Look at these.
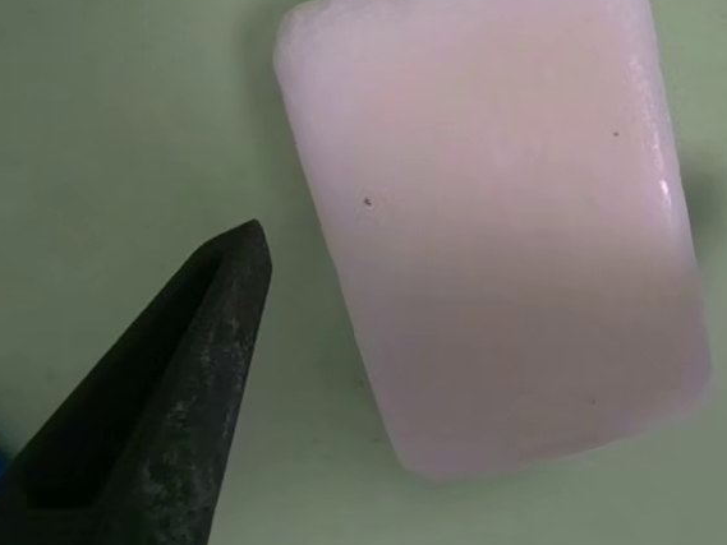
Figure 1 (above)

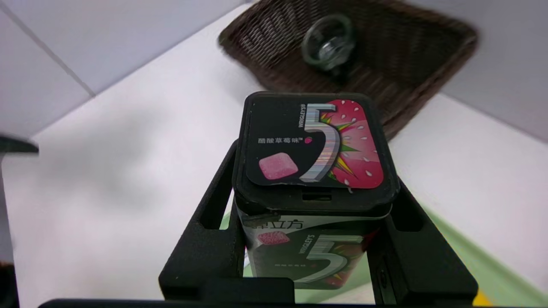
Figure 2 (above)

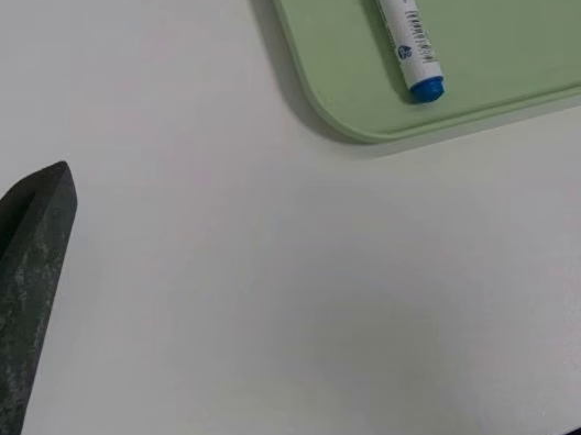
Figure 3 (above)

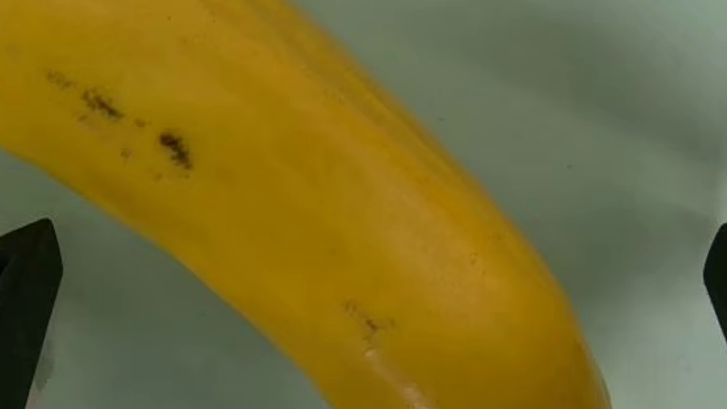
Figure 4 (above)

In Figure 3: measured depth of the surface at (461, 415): 298 millimeters
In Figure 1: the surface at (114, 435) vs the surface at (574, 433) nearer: the surface at (114, 435)
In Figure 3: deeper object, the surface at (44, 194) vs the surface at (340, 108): the surface at (340, 108)
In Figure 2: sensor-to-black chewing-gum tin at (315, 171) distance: 83 millimeters
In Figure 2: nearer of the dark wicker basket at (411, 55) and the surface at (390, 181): the surface at (390, 181)
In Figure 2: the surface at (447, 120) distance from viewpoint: 366 millimeters
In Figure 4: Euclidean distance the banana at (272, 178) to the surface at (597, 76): 59 millimeters
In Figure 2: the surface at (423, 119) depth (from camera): 374 millimeters
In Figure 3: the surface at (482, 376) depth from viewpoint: 305 millimeters
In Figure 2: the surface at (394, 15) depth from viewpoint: 350 millimeters
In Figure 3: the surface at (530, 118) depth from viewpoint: 341 millimeters
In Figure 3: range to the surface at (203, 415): 271 millimeters
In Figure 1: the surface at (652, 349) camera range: 134 millimeters
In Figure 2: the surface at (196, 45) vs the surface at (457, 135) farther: the surface at (196, 45)
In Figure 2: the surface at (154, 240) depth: 354 millimeters
